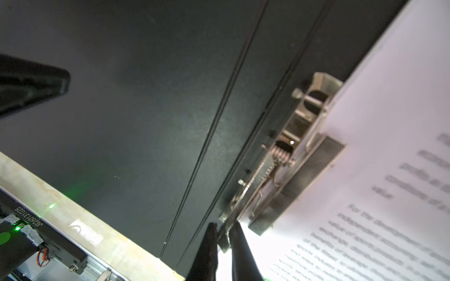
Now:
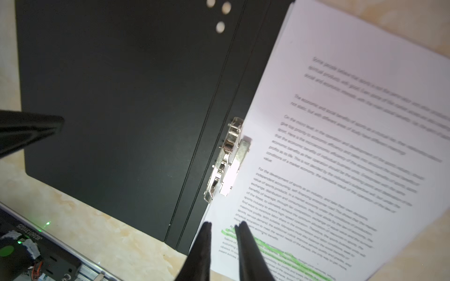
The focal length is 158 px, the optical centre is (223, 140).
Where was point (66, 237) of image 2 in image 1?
[65, 227]
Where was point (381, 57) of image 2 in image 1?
out of view
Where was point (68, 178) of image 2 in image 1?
[40, 163]
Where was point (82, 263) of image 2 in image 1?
[88, 256]
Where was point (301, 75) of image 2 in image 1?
out of view
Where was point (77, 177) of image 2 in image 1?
[49, 162]
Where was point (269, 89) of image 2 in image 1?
out of view
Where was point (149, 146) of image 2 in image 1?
[128, 118]
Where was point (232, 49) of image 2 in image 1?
out of view
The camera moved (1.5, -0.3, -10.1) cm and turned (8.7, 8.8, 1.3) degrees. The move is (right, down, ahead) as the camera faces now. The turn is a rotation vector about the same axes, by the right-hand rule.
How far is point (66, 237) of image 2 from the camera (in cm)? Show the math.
In image 1: (65, 227)
Lens distortion: small, but non-square pixels can throw off triangulation
Estimated depth ~ 26.8 cm
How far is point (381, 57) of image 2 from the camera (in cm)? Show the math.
In image 1: out of view, so can't triangulate
Estimated depth ~ 13.2 cm
